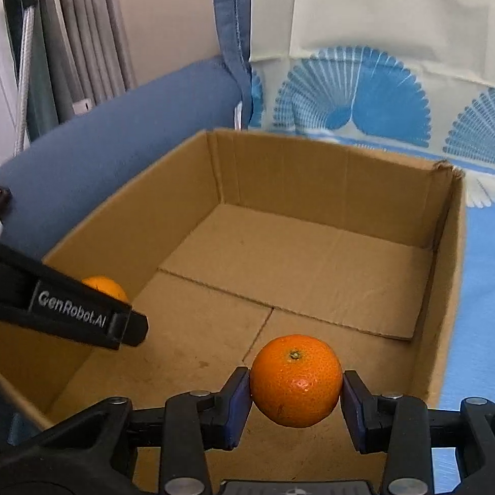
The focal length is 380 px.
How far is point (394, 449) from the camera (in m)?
0.072
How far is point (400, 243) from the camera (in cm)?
39.6
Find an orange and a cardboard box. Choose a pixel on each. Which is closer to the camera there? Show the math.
Orange: at (296, 376), depth: about 12.6 cm
Cardboard box: at (243, 241), depth: about 40.7 cm
Compare the depths: 12.6 < 40.7
Closer: orange
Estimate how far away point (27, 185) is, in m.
0.304
